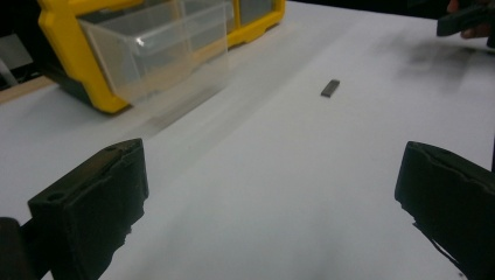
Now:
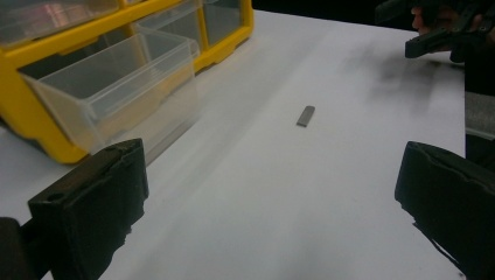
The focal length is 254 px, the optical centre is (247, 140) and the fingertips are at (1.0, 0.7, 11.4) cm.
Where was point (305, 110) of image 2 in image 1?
[330, 83]
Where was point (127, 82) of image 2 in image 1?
[170, 27]
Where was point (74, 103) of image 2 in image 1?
[121, 40]
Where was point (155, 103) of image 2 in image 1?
[188, 69]
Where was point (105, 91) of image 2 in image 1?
[149, 31]
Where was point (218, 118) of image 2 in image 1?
[245, 87]
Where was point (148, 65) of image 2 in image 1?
[188, 18]
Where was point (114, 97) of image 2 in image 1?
[156, 38]
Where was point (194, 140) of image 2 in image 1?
[221, 104]
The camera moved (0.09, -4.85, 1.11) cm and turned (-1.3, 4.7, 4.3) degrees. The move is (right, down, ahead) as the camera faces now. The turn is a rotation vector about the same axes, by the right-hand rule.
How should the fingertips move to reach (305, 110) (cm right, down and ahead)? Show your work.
In image 1: (330, 83)
Lens distortion: small
Corrected for the turn = (330, 83) rotated by (1.3, -4.7, -4.3) degrees = (303, 73)
Shift in y = 73 − 110 = -37 px
Pixels from centre = 73 − 140 = -67 px
Depth = (focal length × move down − pixels from centre × move ahead) ÷ shift = (254 × (-4.85) − (-67) × 1.11) ÷ (-37) = (-1231.9 − (-74.37)) ÷ (-37) = -1157.53 ÷ (-37) = 31.3 cm
Right of the camera = (x − centre x) × depth ÷ focal length = (305 − 247) × 31.3 ÷ 254 = 7.1 cm
Down from the camera = (y − centre y) × depth ÷ focal length = (110 − 140) × 31.3 ÷ 254 = -3.7 cm
From the fingertips = (right, down, depth) − fingertips = (7.1, -3.7, 31.3) − (1.0, 0.7, 11.4) = (6.1, -4.4, 19.9) cm
If I closed now, would that point be between the fingertips? no
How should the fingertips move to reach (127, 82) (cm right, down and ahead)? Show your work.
In image 1: (170, 27)
Lens distortion: small
Corrected for the turn = (170, 27) rotated by (1.3, -4.7, -4.3) degrees = (137, 24)
Shift in y = 24 − 82 = -58 px
Pixels from centre = 24 − 140 = -116 px
Depth = (focal length × move down − pixels from centre × move ahead) ÷ shift = (254 × (-4.85) − (-116) × 1.11) ÷ (-58) = (-1231.9 − (-128.76)) ÷ (-58) = -1103.14 ÷ (-58) = 19.0 cm
Right of the camera = (x − centre x) × depth ÷ focal length = (127 − 247) × 19.0 ÷ 254 = -9.0 cm
Down from the camera = (y − centre y) × depth ÷ focal length = (82 − 140) × 19.0 ÷ 254 = -4.3 cm
From the fingertips = (right, down, depth) − fingertips = (-9.0, -4.3, 19.0) − (1.0, 0.7, 11.4) = (-10.0, -5.0, 7.6) cm
If I closed now, would that point be between the fingertips? no
